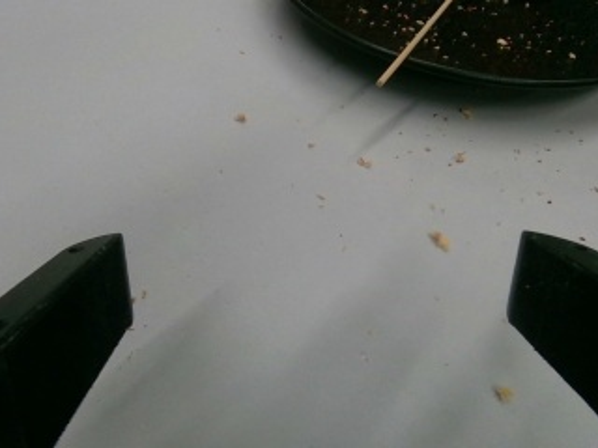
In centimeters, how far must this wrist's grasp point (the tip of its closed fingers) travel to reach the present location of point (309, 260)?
2.1

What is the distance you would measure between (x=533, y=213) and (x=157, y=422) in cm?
14.3

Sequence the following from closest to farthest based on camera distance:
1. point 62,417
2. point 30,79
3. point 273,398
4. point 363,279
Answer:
point 62,417 < point 273,398 < point 363,279 < point 30,79

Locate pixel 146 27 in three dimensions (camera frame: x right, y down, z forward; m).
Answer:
(-0.079, -0.102, 0.205)

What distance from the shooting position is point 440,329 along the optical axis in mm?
124

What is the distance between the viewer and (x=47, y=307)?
61 millimetres

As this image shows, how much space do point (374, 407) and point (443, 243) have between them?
61 millimetres

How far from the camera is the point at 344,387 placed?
4.43 inches

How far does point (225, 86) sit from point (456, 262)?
4.79 inches

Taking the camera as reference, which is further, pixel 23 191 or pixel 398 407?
pixel 23 191

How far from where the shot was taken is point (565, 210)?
0.505ft

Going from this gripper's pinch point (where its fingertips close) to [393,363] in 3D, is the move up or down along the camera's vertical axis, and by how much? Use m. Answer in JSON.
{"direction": "down", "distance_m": 0.032}

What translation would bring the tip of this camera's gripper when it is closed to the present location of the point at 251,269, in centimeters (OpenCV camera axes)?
(-1.9, 0.7, 1.7)

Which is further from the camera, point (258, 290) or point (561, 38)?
point (561, 38)

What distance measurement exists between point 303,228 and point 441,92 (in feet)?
0.329

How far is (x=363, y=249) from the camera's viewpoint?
138 millimetres

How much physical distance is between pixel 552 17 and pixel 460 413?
8.07 inches

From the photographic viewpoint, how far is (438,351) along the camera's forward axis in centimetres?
12.0

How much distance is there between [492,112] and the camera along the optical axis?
0.182m

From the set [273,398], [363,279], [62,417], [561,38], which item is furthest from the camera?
[561,38]

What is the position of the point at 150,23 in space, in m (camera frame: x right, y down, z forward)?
(-0.078, -0.105, 0.207)

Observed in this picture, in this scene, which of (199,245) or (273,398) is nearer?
(273,398)

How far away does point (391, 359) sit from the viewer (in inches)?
4.64

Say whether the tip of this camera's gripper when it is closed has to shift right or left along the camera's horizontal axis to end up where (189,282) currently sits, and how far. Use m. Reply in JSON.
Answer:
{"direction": "left", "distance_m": 0.038}

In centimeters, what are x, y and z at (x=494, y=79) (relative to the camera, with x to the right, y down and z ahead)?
(7.4, -5.5, 15.8)

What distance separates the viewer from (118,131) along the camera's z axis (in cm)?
16.2
